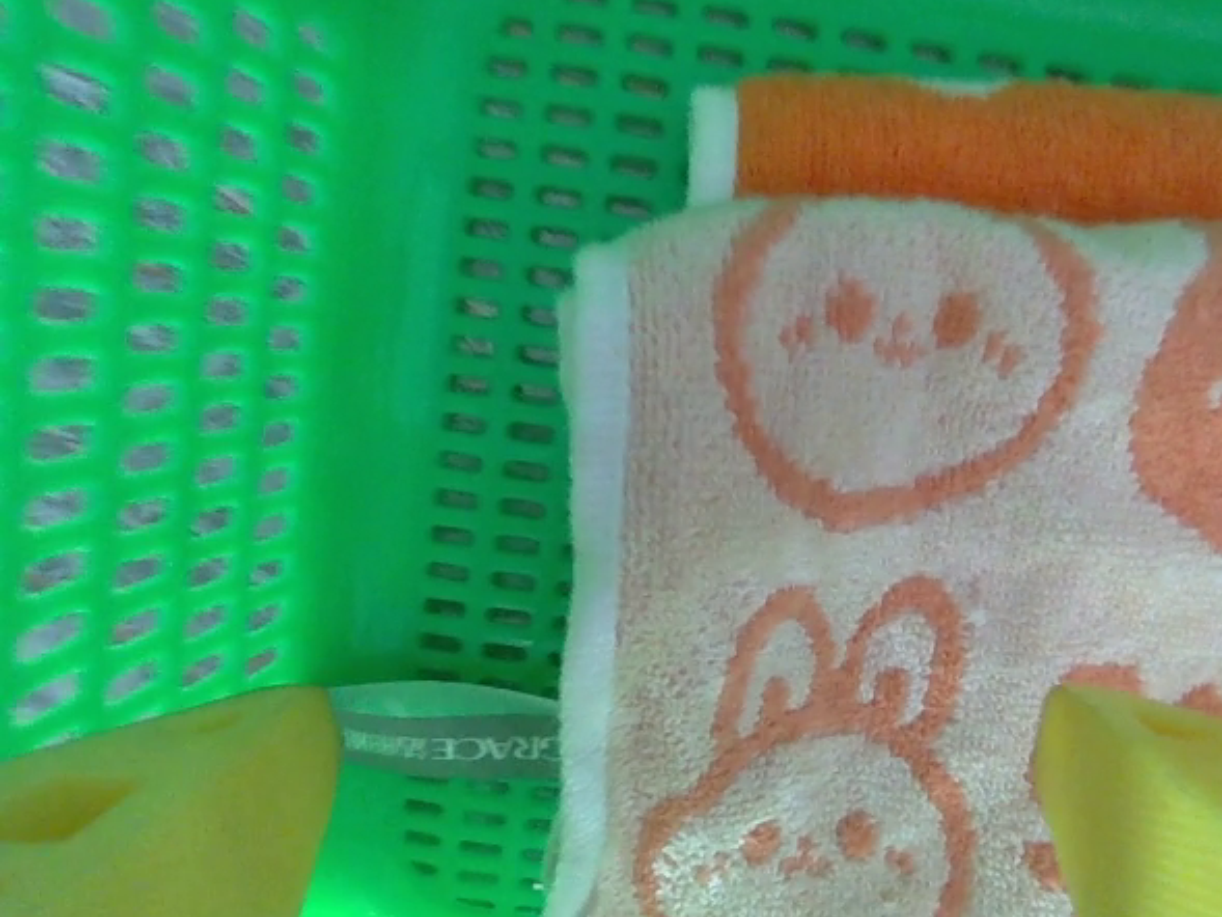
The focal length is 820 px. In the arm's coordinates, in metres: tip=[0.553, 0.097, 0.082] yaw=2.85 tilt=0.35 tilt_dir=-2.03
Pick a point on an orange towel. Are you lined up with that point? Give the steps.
Orange towel: pixel (996, 135)
Where the gripper would land: (680, 693)
Error right in the picture ≈ 0.048 m
Error up in the picture ≈ 0.074 m
Picture right, in the arm's axes = (cos(yaw), sin(yaw)) = (cos(2.85), sin(2.85)) = (-0.958, 0.287)
Picture up, in the arm's axes = (-sin(yaw), cos(yaw)) = (-0.287, -0.958)
Move = error right × picture right + error up × picture up = 0.048 × (-0.958, 0.287) + 0.074 × (-0.287, -0.958) = (-0.067, -0.057) m
Target = tip + move = (0.553, 0.097) + (-0.067, -0.057) = (0.486, 0.040) m
Distance to move = √((-0.067)² + (-0.057)²) = 0.088 m
Lined up (within 0.02 m)? 0.088 ≥ 0.02, so no
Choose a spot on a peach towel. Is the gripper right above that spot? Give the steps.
Peach towel: pixel (893, 550)
Where the gripper would land: (680, 693)
Error right in the picture ≈ 0.028 m
Error up in the picture ≈ 0.017 m
Picture right, in the arm's axes = (cos(yaw), sin(yaw)) = (cos(2.85), sin(2.85)) = (-0.958, 0.287)
Picture up, in the arm's axes = (-sin(yaw), cos(yaw)) = (-0.287, -0.958)
Move = error right × picture right + error up × picture up = 0.028 × (-0.958, 0.287) + 0.017 × (-0.287, -0.958) = (-0.032, -0.008) m
Target = tip + move = (0.553, 0.097) + (-0.032, -0.008) = (0.521, 0.089) m
Distance to move = √((-0.032)² + (-0.008)²) = 0.033 m
Lined up (within 0.02 m)? 0.033 ≥ 0.02, so no
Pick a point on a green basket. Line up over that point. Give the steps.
Green basket: pixel (250, 343)
Where the gripper would land: (680, 693)
Error right in the picture ≈ -0.057 m
Error up in the picture ≈ 0.044 m
Picture right, in the arm's axes = (cos(yaw), sin(yaw)) = (cos(2.85), sin(2.85)) = (-0.958, 0.287)
Picture up, in the arm's axes = (-sin(yaw), cos(yaw)) = (-0.287, -0.958)
Move = error right × picture right + error up × picture up = -0.057 × (-0.958, 0.287) + 0.044 × (-0.287, -0.958) = (0.042, -0.059) m
Target = tip + move = (0.553, 0.097) + (0.042, -0.059) = (0.595, 0.038) m
Distance to move = √(0.042² + (-0.059)²) = 0.072 m
Lined up to begin with (within 0.02 m)? 0.072 ≥ 0.02, so no
